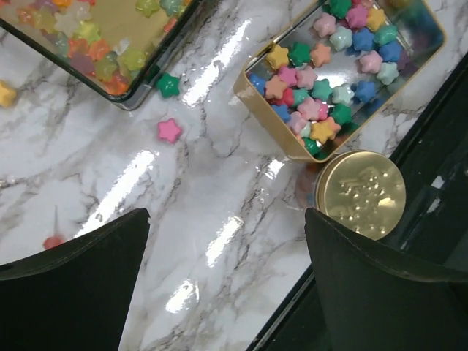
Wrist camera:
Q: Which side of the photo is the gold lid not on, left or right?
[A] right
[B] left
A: B
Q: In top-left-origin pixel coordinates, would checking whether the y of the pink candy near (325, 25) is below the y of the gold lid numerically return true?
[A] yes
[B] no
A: A
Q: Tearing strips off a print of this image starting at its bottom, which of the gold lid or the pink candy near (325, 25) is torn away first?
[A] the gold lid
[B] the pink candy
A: A
